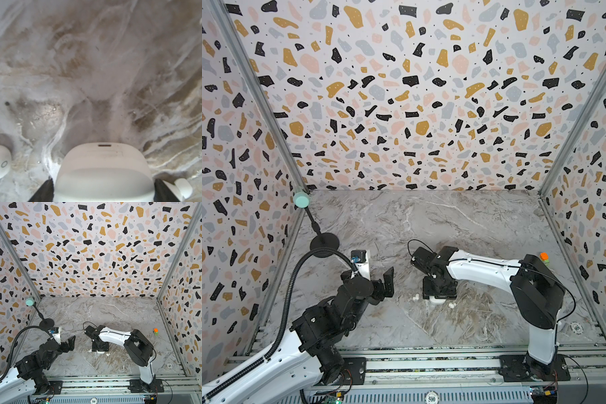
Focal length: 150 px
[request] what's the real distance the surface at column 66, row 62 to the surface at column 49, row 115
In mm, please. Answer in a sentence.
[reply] distance from the surface at column 66, row 62 to the surface at column 49, row 115 is roughly 34 mm
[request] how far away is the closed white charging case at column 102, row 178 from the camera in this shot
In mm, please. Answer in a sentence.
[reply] The camera sees the closed white charging case at column 102, row 178 at a depth of 83 mm.
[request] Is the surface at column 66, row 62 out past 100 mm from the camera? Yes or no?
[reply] No
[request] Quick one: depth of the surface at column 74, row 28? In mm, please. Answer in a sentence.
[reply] Seen from the camera, the surface at column 74, row 28 lies at a depth of 76 mm.
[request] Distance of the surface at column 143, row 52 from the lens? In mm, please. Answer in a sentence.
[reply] The distance from the camera to the surface at column 143, row 52 comes out to 80 mm.
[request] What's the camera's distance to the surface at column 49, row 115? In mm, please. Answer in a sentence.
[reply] The camera is separated from the surface at column 49, row 115 by 97 mm.
